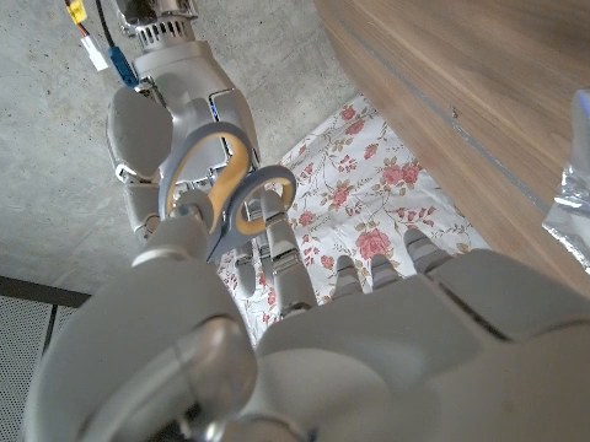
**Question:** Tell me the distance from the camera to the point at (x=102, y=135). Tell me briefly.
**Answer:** The point at (x=102, y=135) sits about 88.1 cm away.

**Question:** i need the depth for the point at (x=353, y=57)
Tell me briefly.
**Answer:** 72.6 cm from the camera.

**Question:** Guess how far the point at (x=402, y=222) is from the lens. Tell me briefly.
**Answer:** It's 67.6 cm away.

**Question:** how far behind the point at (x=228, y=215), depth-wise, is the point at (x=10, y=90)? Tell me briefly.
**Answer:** About 55.4 cm further away.

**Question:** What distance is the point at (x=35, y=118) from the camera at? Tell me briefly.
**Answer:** Roughly 79.0 cm from the viewpoint.

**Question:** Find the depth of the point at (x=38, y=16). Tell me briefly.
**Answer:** The depth is 65.5 cm.

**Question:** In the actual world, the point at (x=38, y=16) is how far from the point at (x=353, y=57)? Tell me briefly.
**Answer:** roughly 75.3 cm

